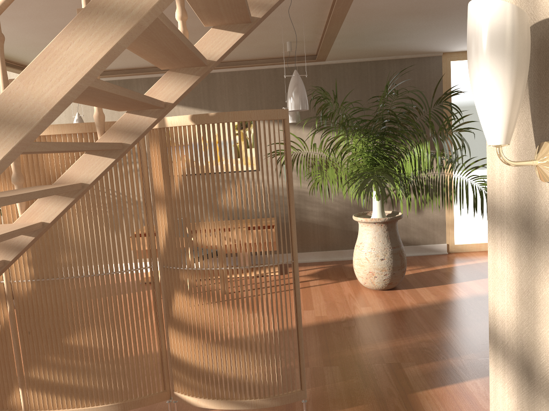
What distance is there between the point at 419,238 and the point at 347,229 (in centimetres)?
89

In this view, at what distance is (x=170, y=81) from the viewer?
2133 mm

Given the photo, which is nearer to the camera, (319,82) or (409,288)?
(409,288)

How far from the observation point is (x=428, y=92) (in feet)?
18.4

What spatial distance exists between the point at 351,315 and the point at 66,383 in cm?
230

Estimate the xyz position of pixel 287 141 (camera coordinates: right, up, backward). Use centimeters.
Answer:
(7, 32, -239)

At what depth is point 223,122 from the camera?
7.57 ft

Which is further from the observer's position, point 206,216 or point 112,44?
point 206,216

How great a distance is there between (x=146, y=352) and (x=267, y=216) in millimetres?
3390

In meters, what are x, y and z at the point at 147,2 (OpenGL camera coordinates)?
(-0.32, 0.51, -1.20)

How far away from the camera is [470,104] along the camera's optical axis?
5640mm

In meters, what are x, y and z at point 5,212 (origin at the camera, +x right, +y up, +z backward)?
(-1.36, -0.04, -2.41)

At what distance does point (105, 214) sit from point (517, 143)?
6.51 ft

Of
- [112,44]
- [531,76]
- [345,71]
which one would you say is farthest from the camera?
[345,71]

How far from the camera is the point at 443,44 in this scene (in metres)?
5.01

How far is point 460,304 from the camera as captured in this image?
4077 millimetres

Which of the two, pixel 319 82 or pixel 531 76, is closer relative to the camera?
pixel 531 76

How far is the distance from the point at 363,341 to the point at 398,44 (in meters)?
3.06

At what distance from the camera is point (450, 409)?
255 centimetres

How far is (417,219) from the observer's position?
5.81 metres

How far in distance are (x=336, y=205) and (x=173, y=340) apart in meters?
3.57

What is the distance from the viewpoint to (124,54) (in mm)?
4791

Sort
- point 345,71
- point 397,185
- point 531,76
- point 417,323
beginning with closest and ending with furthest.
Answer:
point 531,76, point 417,323, point 397,185, point 345,71
